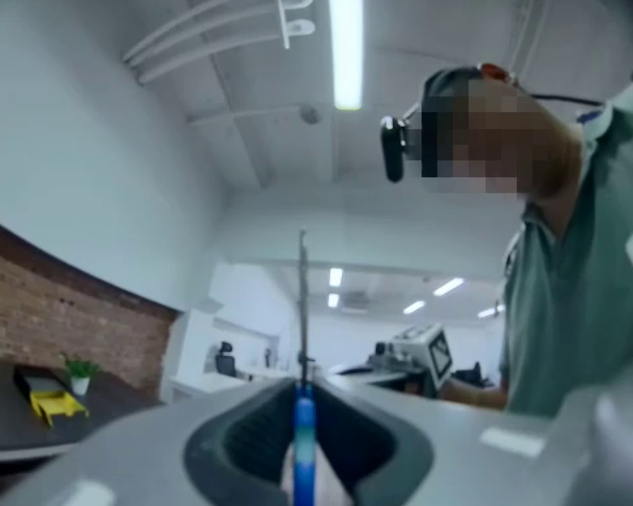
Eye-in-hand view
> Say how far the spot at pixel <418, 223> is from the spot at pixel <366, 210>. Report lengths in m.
around 0.59 m
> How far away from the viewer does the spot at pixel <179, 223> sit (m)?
around 1.57 m
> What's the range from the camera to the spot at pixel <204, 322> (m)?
around 1.81 m
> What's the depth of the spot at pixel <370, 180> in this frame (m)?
around 2.40 m
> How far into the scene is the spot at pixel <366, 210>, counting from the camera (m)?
around 2.18 m
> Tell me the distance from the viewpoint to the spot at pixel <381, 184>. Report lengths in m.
around 2.36 m
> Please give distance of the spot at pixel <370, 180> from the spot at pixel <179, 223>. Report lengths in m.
around 2.16 m
